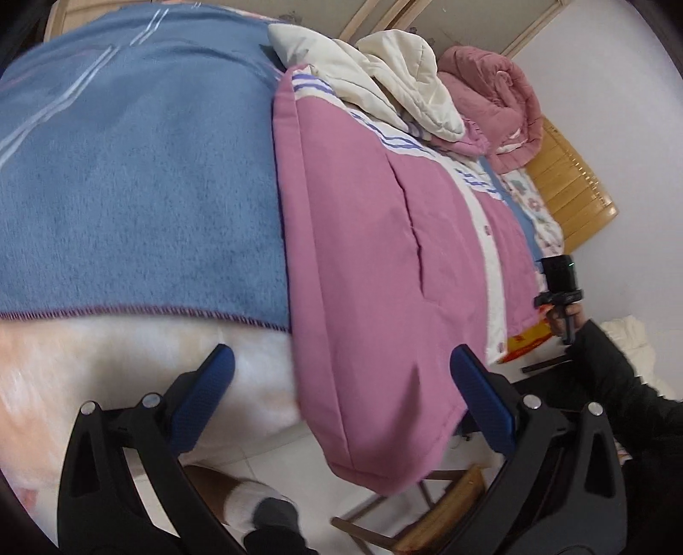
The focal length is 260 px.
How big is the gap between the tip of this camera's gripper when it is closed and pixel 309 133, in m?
0.113

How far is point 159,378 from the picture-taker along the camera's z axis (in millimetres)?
72

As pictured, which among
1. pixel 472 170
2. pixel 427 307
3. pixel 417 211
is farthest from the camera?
pixel 472 170

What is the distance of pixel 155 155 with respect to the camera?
3.43 inches

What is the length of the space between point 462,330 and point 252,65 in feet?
0.942

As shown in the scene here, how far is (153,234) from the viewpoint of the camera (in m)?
0.081

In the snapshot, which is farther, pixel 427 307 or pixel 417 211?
pixel 417 211

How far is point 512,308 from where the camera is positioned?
13.78 inches

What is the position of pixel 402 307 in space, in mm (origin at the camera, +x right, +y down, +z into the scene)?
(30, 18, 127)

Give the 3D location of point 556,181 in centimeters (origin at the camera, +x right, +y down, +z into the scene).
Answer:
(119.1, -49.8, 103.4)

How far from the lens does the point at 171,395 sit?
2.50 inches

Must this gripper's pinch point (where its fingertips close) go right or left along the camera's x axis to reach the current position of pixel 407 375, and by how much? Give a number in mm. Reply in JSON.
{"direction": "right", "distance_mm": 32}

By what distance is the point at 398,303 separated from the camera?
12.6 centimetres

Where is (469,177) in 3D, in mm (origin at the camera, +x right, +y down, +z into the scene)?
(209, -154, 375)

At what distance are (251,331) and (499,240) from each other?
1.170 ft

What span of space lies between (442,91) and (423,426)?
429 mm

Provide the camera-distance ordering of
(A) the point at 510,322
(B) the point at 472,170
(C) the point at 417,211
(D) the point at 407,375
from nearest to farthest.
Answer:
(D) the point at 407,375 < (C) the point at 417,211 < (A) the point at 510,322 < (B) the point at 472,170

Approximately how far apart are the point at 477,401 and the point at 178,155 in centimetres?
15.9

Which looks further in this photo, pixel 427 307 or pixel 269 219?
pixel 427 307

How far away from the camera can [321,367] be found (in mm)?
102

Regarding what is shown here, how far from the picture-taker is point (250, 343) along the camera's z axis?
100 millimetres

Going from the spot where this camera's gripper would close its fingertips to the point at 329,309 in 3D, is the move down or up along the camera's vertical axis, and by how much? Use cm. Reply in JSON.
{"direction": "up", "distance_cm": 1.9}

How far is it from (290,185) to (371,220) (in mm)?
45

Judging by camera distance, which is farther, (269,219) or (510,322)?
(510,322)

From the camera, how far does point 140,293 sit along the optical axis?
73mm

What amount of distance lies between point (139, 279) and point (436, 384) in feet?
0.482

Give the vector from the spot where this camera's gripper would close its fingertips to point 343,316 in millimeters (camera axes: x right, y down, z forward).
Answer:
(1, -17, -25)
